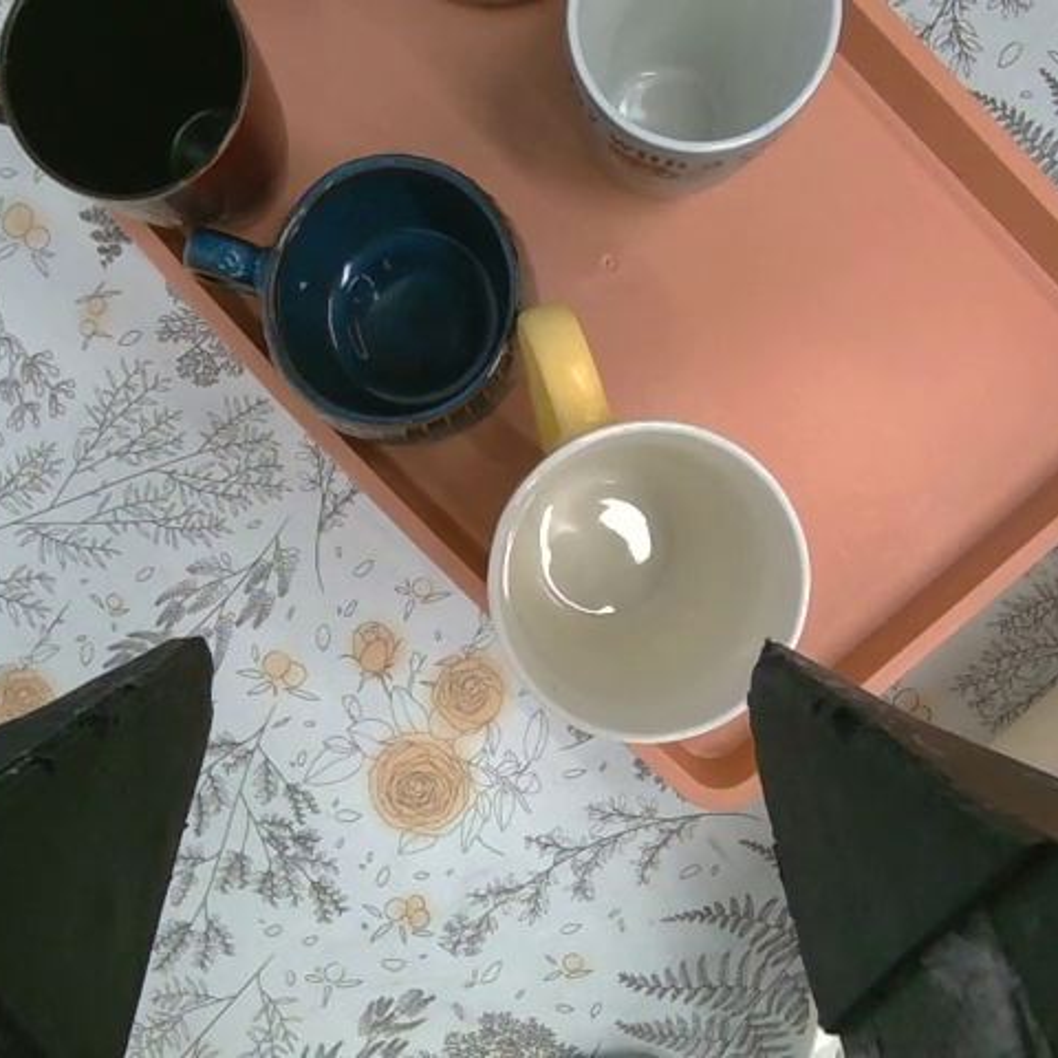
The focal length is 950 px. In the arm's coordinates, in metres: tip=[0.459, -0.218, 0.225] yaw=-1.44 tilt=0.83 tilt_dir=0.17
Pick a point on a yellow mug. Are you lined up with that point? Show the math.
Yellow mug: pixel (649, 552)
Going straight down, the gripper lands at: (492, 598)
Error right in the picture ≈ 0.052 m
Error up in the picture ≈ 0.006 m
Picture right, in the arm's axes = (cos(yaw), sin(yaw)) = (cos(-1.44), sin(-1.44)) = (0.130, -0.991)
Picture up, in the arm's axes = (-sin(yaw), cos(yaw)) = (0.991, 0.130)
Move = error right * picture right + error up * picture up = 0.052 * (0.130, -0.991) + 0.006 * (0.991, 0.130) = (0.013, -0.051) m
Target = tip + move = (0.459, -0.218) + (0.013, -0.051) = (0.472, -0.269) m
Length of the move = sqrt(0.013^2 + (-0.051)^2) = 0.053 m
Lined up (within 0.02 m)? 0.053 >= 0.02, so no
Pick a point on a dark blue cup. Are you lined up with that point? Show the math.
Dark blue cup: pixel (389, 270)
Going straight down, the gripper lands at: (492, 598)
Error right in the picture ≈ -0.040 m
Error up in the picture ≈ 0.105 m
Picture right, in the arm's axes = (cos(yaw), sin(yaw)) = (cos(-1.44), sin(-1.44)) = (0.130, -0.991)
Picture up, in the arm's axes = (-sin(yaw), cos(yaw)) = (0.991, 0.130)
Move = error right * picture right + error up * picture up = -0.040 * (0.130, -0.991) + 0.105 * (0.991, 0.130) = (0.099, 0.053) m
Target = tip + move = (0.459, -0.218) + (0.099, 0.053) = (0.558, -0.165) m
Length of the move = sqrt(0.099^2 + 0.053^2) = 0.112 m
Lined up (within 0.02 m)? 0.112 >= 0.02, so no
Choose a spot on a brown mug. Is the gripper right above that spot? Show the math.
Brown mug: pixel (128, 89)
Going straight down, the gripper lands at: (492, 598)
Error right in the picture ≈ -0.109 m
Error up in the picture ≈ 0.145 m
Picture right, in the arm's axes = (cos(yaw), sin(yaw)) = (cos(-1.44), sin(-1.44)) = (0.130, -0.991)
Picture up, in the arm's axes = (-sin(yaw), cos(yaw)) = (0.991, 0.130)
Move = error right * picture right + error up * picture up = -0.109 * (0.130, -0.991) + 0.145 * (0.991, 0.130) = (0.130, 0.127) m
Target = tip + move = (0.459, -0.218) + (0.130, 0.127) = (0.589, -0.091) m
Length of the move = sqrt(0.130^2 + 0.127^2) = 0.182 m
Lined up (within 0.02 m)? 0.182 >= 0.02, so no
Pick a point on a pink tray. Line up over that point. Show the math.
Pink tray: pixel (876, 309)
Going straight down, the gripper lands at: (492, 598)
Error right in the picture ≈ 0.130 m
Error up in the picture ≈ 0.092 m
Picture right, in the arm's axes = (cos(yaw), sin(yaw)) = (cos(-1.44), sin(-1.44)) = (0.130, -0.991)
Picture up, in the arm's axes = (-sin(yaw), cos(yaw)) = (0.991, 0.130)
Move = error right * picture right + error up * picture up = 0.130 * (0.130, -0.991) + 0.092 * (0.991, 0.130) = (0.108, -0.117) m
Target = tip + move = (0.459, -0.218) + (0.108, -0.117) = (0.567, -0.335) m
Length of the move = sqrt(0.108^2 + (-0.117)^2) = 0.159 m
Lined up before the move (within 0.02 m)? 0.159 >= 0.02, so no
